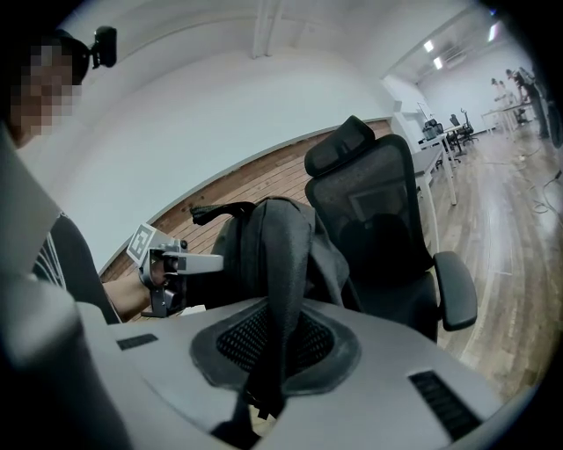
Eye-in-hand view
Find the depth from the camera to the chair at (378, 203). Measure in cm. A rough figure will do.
48 centimetres.
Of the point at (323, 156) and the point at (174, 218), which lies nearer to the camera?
The point at (323, 156).
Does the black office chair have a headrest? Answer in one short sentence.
Yes, the black office chair has a headrest.
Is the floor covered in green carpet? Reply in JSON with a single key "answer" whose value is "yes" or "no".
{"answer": "no"}
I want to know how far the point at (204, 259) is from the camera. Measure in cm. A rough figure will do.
17 centimetres.
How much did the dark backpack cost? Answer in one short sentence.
I can't tell the bag's price from the photo.
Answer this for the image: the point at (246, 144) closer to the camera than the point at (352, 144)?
No.
